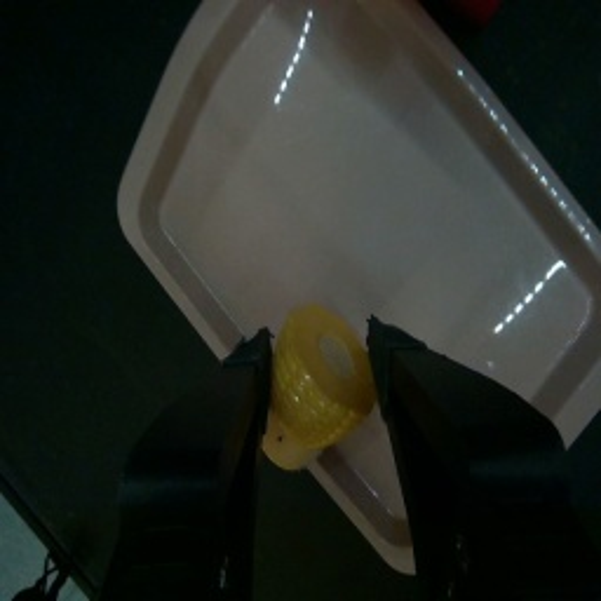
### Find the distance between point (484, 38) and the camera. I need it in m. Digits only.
0.172

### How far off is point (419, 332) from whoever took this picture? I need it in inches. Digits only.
8.0

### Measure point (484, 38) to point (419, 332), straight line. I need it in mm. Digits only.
112

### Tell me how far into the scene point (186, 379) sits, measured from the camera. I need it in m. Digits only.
0.261

